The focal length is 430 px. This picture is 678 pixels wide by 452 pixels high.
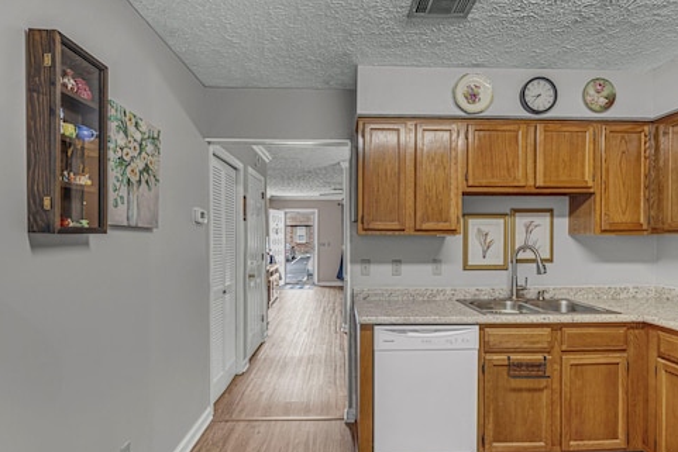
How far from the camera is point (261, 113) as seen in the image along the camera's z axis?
330cm

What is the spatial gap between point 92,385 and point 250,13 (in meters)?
1.82

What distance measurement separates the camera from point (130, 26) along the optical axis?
2.14 meters

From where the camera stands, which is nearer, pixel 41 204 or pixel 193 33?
pixel 41 204

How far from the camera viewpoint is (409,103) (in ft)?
9.32

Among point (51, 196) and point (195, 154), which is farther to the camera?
point (195, 154)

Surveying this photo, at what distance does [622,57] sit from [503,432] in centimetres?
239

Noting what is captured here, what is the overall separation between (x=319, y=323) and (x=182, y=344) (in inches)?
171

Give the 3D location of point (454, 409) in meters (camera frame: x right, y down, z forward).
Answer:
(0.68, 1.07, 2.45)

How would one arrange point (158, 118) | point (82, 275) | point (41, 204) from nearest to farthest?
point (41, 204) < point (82, 275) < point (158, 118)

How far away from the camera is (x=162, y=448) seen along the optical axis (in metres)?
2.38

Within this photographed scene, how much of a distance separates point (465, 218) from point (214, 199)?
6.42 feet

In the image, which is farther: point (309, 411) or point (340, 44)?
point (309, 411)

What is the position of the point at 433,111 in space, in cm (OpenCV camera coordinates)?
(62, -74, 284)

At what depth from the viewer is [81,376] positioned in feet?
5.44

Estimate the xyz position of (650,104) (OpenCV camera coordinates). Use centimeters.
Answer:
(208, -80, 286)

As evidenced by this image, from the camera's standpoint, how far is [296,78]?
3080mm

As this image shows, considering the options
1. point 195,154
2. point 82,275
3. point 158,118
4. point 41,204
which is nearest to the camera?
point 41,204

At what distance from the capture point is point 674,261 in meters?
2.93

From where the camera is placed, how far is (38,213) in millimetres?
1398

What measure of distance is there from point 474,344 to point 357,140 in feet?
5.05

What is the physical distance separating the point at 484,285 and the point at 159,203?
7.31ft

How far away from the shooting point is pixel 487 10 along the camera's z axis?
215cm
